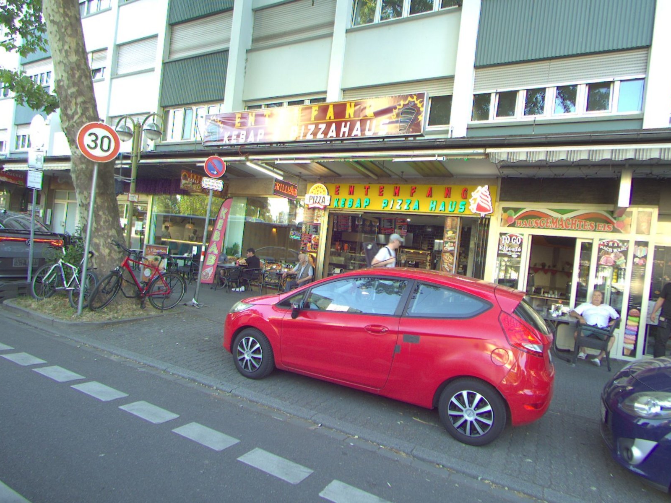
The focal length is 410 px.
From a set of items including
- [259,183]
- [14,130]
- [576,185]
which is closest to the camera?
[576,185]

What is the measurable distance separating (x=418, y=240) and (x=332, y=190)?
5.90 metres

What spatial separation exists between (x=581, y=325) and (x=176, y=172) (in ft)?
38.8

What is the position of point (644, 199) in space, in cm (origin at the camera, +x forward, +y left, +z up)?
(786, -582, 94)

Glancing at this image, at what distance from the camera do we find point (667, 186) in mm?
7710

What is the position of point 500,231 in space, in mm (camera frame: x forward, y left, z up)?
(9087, -3606, 415)

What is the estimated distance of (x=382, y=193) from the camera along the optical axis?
1046 cm

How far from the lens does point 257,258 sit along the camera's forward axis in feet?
38.6

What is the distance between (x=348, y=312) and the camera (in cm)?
442

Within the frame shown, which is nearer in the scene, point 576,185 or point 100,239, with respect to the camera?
point 100,239

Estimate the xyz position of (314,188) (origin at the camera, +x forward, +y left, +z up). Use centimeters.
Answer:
(1142, 57, 167)

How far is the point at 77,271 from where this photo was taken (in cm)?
711

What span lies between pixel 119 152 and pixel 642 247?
9405 millimetres

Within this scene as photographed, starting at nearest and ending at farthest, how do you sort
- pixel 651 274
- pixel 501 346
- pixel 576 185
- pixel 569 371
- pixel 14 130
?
pixel 501 346, pixel 569 371, pixel 651 274, pixel 576 185, pixel 14 130

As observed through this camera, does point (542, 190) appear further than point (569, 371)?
Yes

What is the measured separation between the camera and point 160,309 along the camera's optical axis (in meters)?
7.67

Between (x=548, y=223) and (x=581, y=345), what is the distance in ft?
8.81

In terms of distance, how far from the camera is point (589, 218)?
8275 mm

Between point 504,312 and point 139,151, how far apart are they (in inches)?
375

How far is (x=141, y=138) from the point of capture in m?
10.2

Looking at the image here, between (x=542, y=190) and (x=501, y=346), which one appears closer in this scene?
(x=501, y=346)

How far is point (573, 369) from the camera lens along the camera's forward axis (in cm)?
678

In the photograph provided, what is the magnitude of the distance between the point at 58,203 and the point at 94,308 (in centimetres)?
1451
